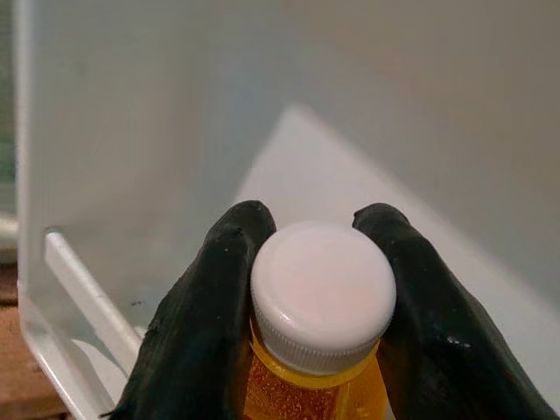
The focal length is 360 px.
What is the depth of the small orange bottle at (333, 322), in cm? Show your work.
Real size ≈ 2.4 cm
Edges: (252, 319), (386, 325)
Size in pixels = √((386 - 252)² + (325 - 319)²) = 134 px
Depth = focal length · real size / size in pixels = 360 · 2.4 / 134 = 6.4 cm
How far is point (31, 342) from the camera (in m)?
0.222
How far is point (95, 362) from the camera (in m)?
0.226
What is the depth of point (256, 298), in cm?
6.4
